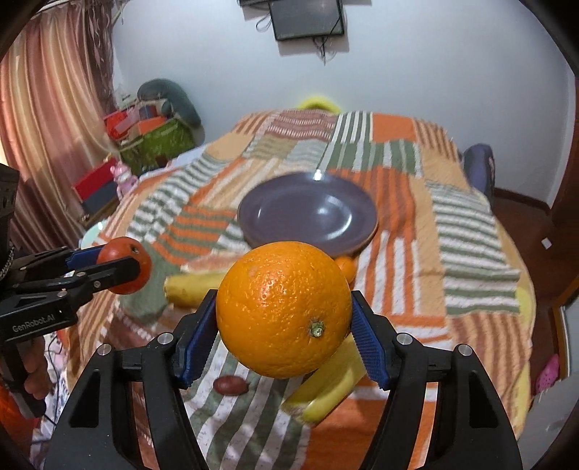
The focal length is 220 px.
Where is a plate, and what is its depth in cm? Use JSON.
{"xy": [320, 209], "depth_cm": 31.9}
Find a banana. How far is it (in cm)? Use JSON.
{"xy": [334, 380], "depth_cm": 13.8}
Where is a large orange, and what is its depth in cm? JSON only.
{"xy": [284, 300], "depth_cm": 8.0}
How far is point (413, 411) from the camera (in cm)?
3.8
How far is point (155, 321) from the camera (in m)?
0.213
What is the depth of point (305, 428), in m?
0.131
